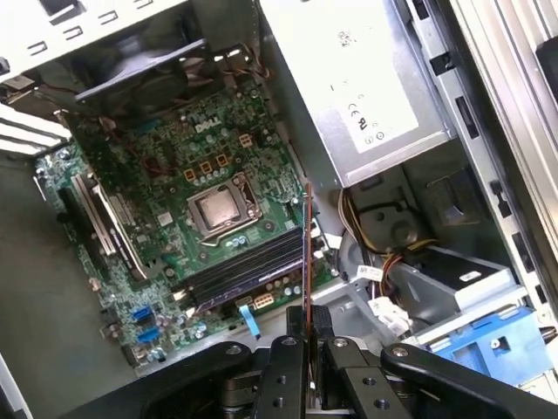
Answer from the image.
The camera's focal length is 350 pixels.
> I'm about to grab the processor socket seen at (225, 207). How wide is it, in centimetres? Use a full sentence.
Measured across, the processor socket seen at (225, 207) comes to 6.7 cm.
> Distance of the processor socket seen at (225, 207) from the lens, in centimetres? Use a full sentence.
The estimated depth of the processor socket seen at (225, 207) from the camera is 35.4 cm.
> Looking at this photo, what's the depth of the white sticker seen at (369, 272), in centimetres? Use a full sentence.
The white sticker seen at (369, 272) sits 34.0 cm from the camera.
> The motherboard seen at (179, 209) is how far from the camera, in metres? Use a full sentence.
Along the camera's viewing axis, the motherboard seen at (179, 209) is 0.358 m out.
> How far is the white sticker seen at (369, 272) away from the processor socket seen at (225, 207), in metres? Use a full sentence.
Between the white sticker seen at (369, 272) and the processor socket seen at (225, 207), the distance is 0.159 m.
